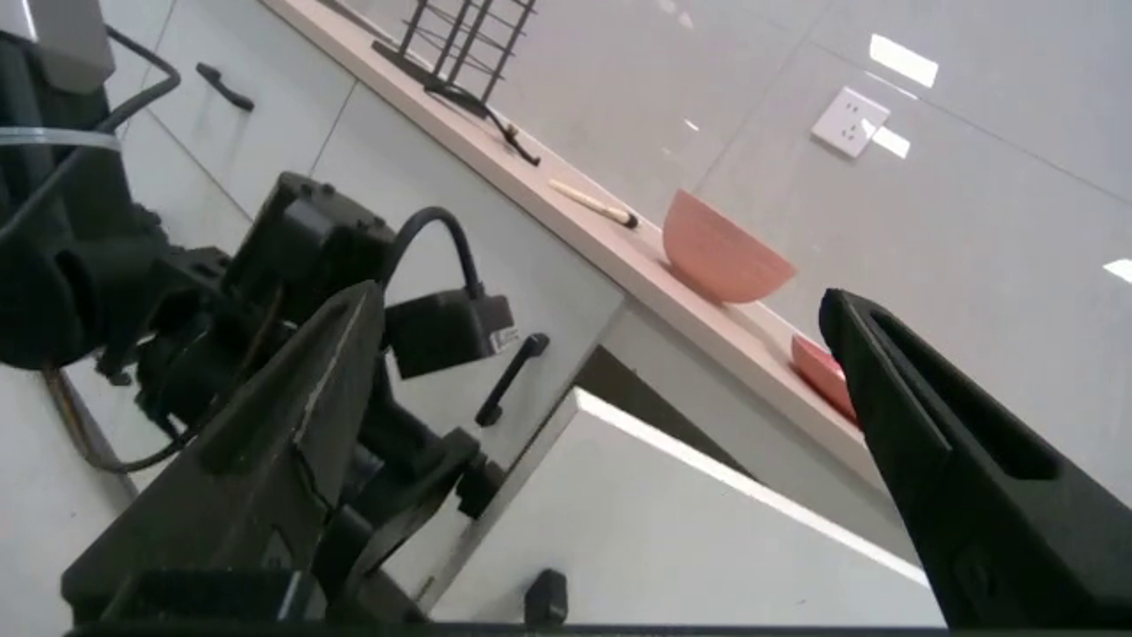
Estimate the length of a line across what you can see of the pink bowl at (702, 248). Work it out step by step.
Real size ≈ 12.0 cm
Opposite edges: (665, 222), (768, 294)
Size in the image = √((768 − 665)² + (294 − 222)²) = 126 px
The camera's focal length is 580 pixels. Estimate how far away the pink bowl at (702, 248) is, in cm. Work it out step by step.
Distance from the camera = focal length × real size ÷ size in the image = 580 × 12.0 ÷ 126 = 55.2 cm
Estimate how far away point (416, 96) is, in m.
0.591
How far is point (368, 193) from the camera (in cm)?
60.4
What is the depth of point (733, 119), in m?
1.002
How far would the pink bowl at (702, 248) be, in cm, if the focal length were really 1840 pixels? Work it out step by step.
Distance from the camera = focal length × real size ÷ size in the image = 1840 × 12.0 ÷ 126 = 175.2 cm
